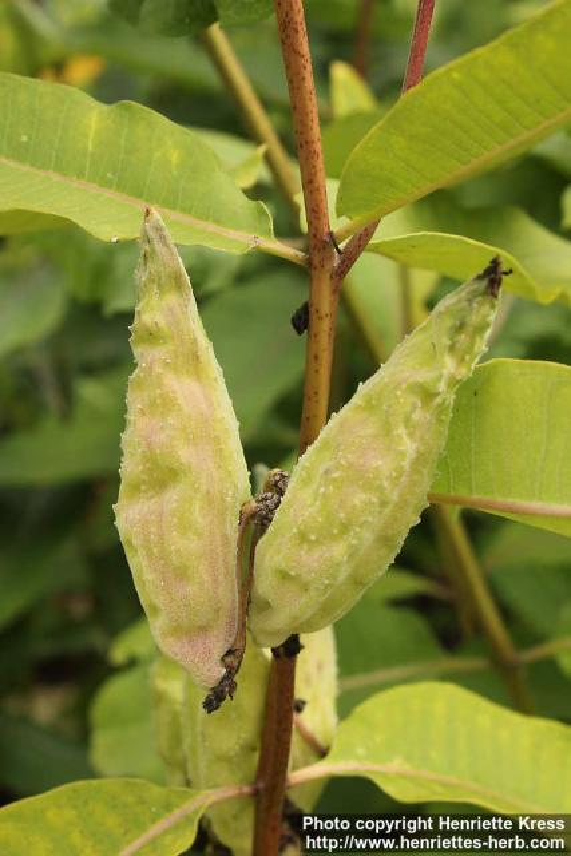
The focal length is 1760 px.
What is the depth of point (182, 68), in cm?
57.4
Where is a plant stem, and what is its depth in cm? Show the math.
Location: (486, 607)
Opposite edges: (443, 508), (528, 712)
Size in pixels = √((528 − 443)² + (712 − 508)²) = 221 px
Physical size ≈ 6.1 cm
Depth = focal length × physical size / size in pixels = 1760 × 6.1 / 221 = 48.6 cm
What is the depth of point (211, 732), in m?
0.366
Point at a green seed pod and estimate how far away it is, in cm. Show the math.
Location: (179, 468)
Opposite edges: (151, 211), (195, 681)
Size in pixels = √((195 − 151)² + (681 − 211)²) = 472 px
Physical size ≈ 8.9 cm
Depth = focal length × physical size / size in pixels = 1760 × 8.9 / 472 = 33.2 cm
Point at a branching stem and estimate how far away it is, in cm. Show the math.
Location: (253, 113)
Opposite edges: (210, 27), (298, 220)
Size in pixels = √((298 − 210)² + (220 − 27)²) = 212 px
Physical size ≈ 5.7 cm
Depth = focal length × physical size / size in pixels = 1760 × 5.7 / 212 = 47.3 cm
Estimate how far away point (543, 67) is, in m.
0.323
